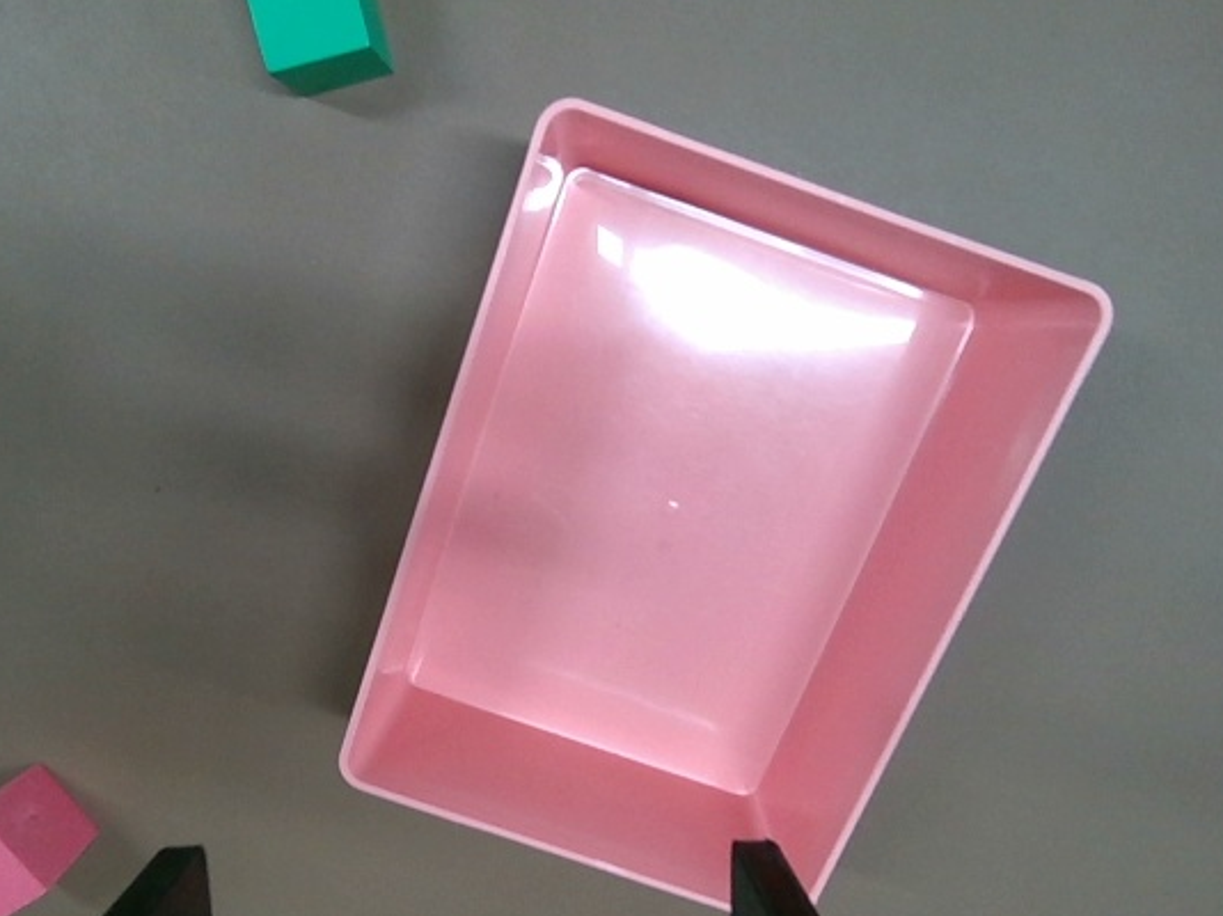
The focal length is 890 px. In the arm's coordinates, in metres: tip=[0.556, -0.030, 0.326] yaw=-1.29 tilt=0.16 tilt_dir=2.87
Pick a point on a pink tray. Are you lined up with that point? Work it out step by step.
Pink tray: at (756, 413)
Where the gripper would land: (555, 490)
Gap right in the image ≈ 0.104 m
Gap up in the image ≈ 0.043 m
Image right, in the arm's axes = (cos(yaw), sin(yaw)) = (cos(-1.29), sin(-1.29)) = (0.277, -0.961)
Image up, in the arm's axes = (-sin(yaw), cos(yaw)) = (0.961, 0.277)
Move = gap right × image right + gap up × image up = 0.104 × (0.277, -0.961) + 0.043 × (0.961, 0.277) = (0.070, -0.088) m
New position = tip + move = (0.556, -0.030) + (0.070, -0.088) = (0.626, -0.118) m
Length of the move = √(0.070² + (-0.088)²) = 0.112 m
Lined up (within 0.02 m)? 0.112 ≥ 0.02, so no
